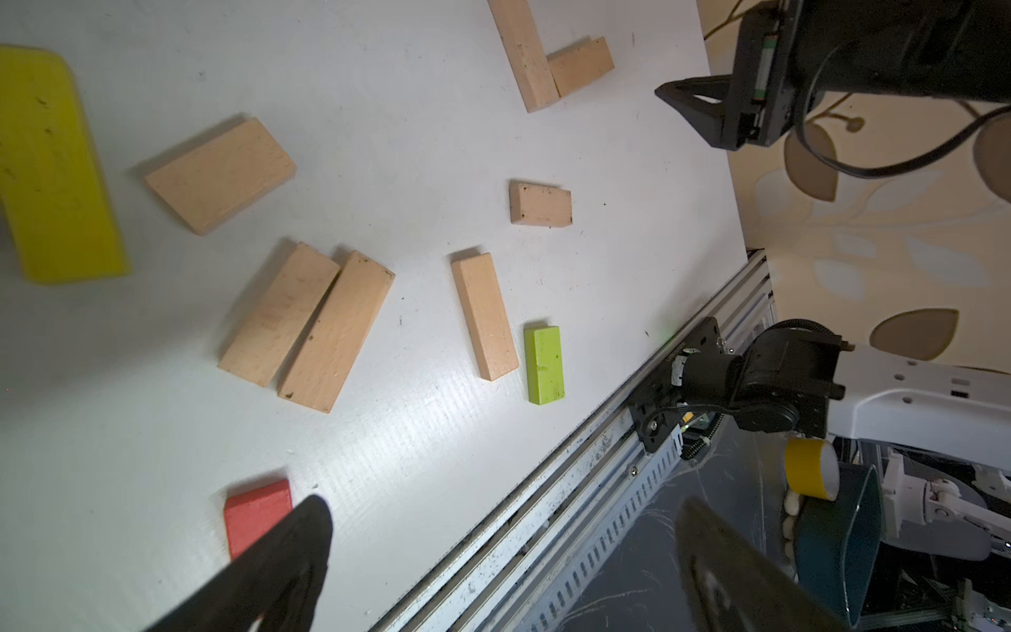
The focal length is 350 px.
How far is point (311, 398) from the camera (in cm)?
19.9
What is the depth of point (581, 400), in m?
0.338
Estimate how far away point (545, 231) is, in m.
0.315
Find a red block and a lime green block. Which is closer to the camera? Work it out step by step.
Red block: at (254, 510), depth ≈ 18.3 cm
Lime green block: at (545, 378), depth ≈ 29.5 cm
Depths: 18.3 < 29.5
Closer: red block
